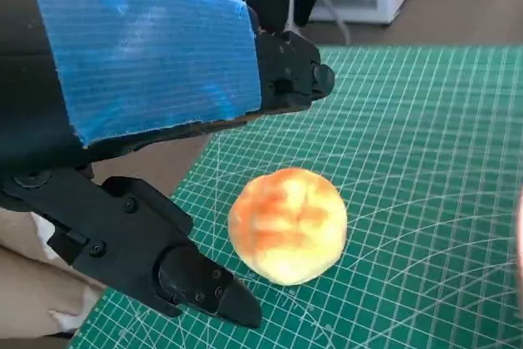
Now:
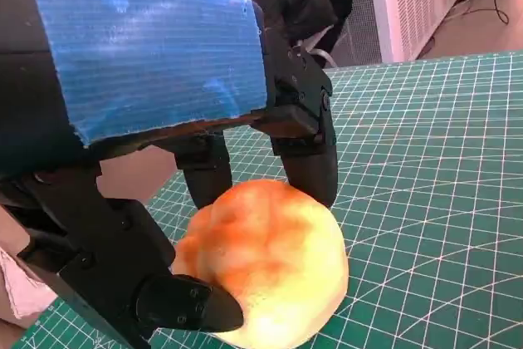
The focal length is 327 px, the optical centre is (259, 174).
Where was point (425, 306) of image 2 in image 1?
[405, 263]
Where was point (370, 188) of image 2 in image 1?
[370, 173]
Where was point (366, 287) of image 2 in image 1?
[366, 250]
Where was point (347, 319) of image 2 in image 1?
[354, 271]
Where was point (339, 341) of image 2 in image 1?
[349, 286]
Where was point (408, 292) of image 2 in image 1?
[395, 253]
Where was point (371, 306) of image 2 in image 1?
[370, 263]
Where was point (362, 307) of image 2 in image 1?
[363, 263]
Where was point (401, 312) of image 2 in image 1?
[389, 267]
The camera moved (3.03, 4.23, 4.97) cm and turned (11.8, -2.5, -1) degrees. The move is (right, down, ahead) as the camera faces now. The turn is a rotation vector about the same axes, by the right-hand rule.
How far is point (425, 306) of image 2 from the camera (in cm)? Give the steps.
In image 1: (405, 263)
Lens distortion: small
With the camera's turn undone = (405, 263) rotated by (-11.8, 2.5, 1) degrees = (434, 347)
Parallax in y = 347 - 306 = 41 px
Pixels from centre = 347 - 174 = 173 px
Depth = (focal length · move down - pixels from centre · move ahead) / parallax = (327 · 4.23 - 173 · 4.97) / 41 = (1383.21 - 859.81) / 41 = 523.4 / 41 = 12.8 cm
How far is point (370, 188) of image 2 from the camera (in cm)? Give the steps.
In image 1: (370, 173)
Lens distortion: small
With the camera's turn undone = (370, 173) rotated by (-11.8, 2.5, 1) degrees = (388, 244)
Parallax in y = 244 - 188 = 56 px
Pixels from centre = 244 - 174 = 70 px
Depth = (focal length · move down - pixels from centre · move ahead) / parallax = (327 · 4.23 - 70 · 4.97) / 56 = (1383.21 - 347.9) / 56 = 1035.31 / 56 = 18.5 cm
